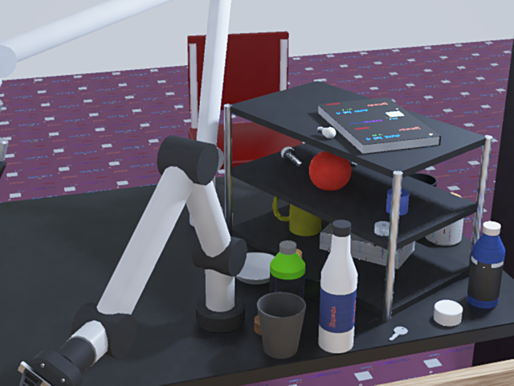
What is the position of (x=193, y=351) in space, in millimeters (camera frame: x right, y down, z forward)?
(-107, 270, 1544)

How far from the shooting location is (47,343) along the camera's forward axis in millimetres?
1563

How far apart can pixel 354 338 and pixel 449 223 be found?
0.29 meters

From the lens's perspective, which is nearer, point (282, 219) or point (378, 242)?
point (378, 242)

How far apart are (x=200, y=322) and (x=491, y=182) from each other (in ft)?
10.27

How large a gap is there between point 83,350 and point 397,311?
63.2cm

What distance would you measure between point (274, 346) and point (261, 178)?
42.7 centimetres

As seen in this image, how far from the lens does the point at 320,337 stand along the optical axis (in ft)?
5.10

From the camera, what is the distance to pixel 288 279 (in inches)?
63.44

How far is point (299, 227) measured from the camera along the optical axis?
6.231 feet

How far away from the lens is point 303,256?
1826mm

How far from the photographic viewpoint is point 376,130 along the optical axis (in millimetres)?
1647

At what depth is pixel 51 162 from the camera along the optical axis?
4.64m

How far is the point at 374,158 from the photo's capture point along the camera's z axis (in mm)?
1577

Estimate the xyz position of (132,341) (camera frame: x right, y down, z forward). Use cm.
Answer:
(-18.8, 22.4, 136.7)

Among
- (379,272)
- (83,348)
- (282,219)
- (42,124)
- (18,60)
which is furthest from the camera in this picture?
(42,124)

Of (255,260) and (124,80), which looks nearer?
(255,260)
